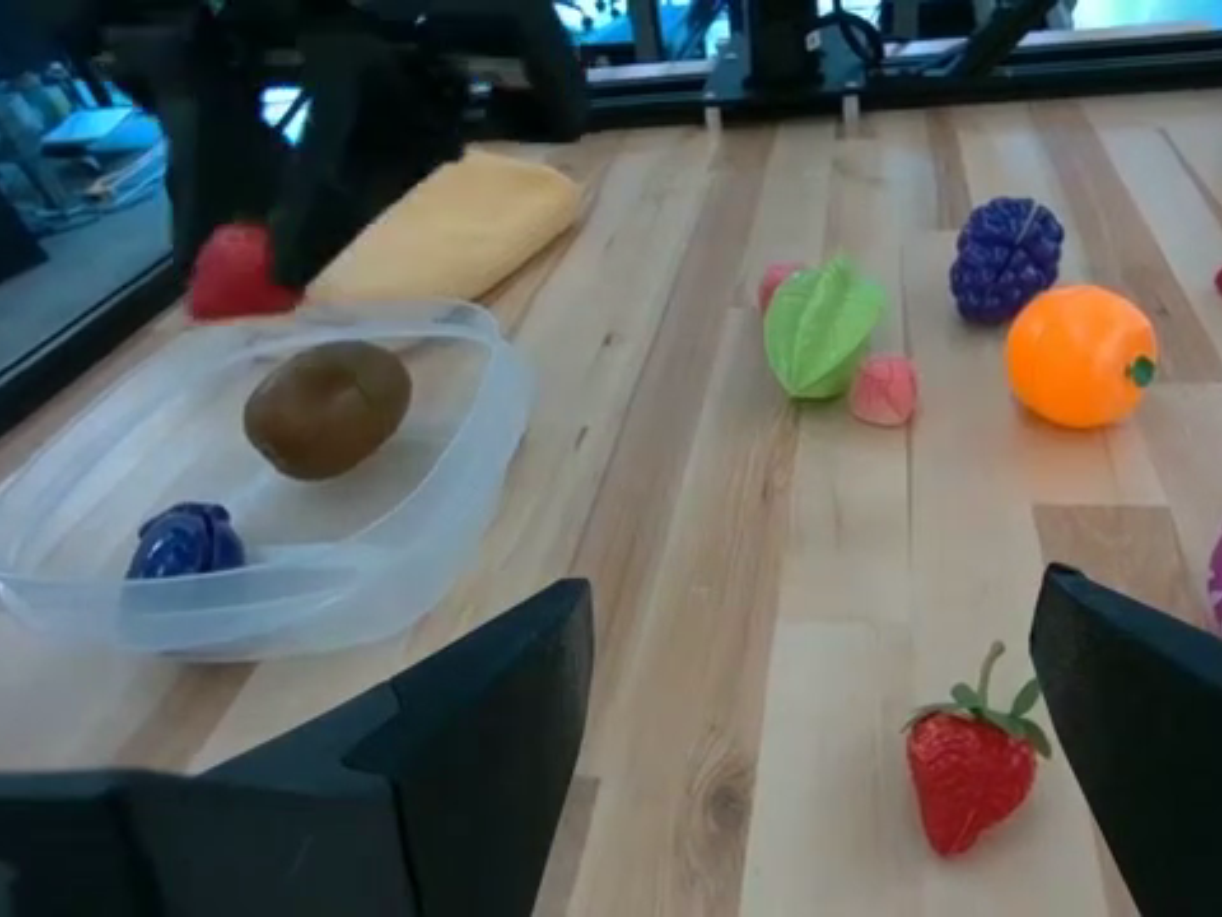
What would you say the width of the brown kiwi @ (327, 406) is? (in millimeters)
That'd be about 63 millimeters.

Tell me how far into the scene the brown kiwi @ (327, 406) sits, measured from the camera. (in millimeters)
Somewhere near 317 millimeters.

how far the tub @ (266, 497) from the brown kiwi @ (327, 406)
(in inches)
Around 2.4 inches.

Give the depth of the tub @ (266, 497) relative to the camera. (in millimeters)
It's roughly 344 millimeters from the lens.

